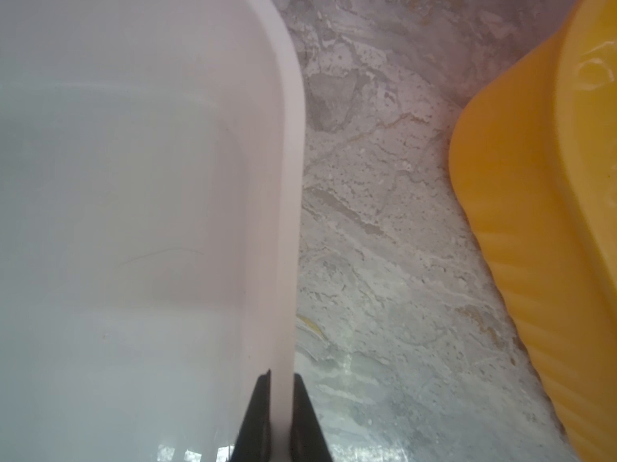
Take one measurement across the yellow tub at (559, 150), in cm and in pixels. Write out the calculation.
Physical span ≈ 16.9 cm
Opposite edges: (558, 32), (558, 415)
Span in the image = 415 - 32 = 383 px
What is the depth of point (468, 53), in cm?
14.7
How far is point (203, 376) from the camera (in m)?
0.130
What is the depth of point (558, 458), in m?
0.152
